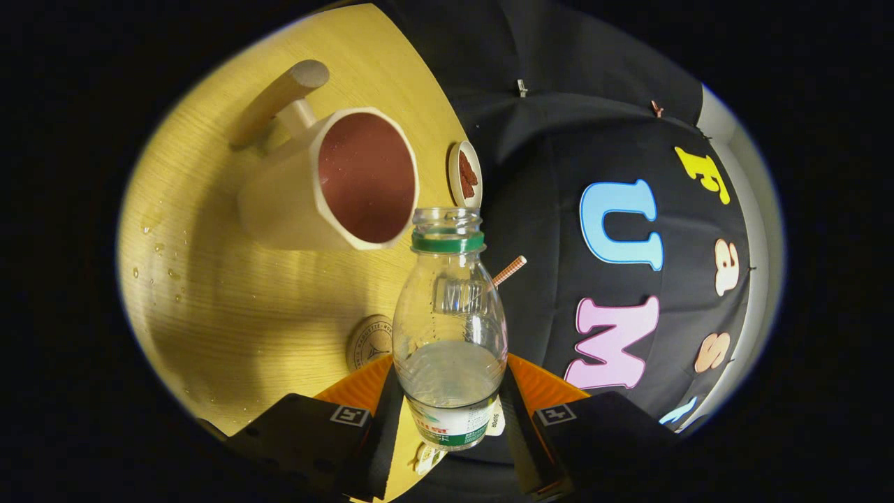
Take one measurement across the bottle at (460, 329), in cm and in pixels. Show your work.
Real size ≈ 5.2 cm
Endpoints: (392, 329), (505, 329)
Size in the image = 505 − 392 = 113 px
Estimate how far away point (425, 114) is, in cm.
40.5
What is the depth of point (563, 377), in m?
0.529
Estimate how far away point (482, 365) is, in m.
0.093
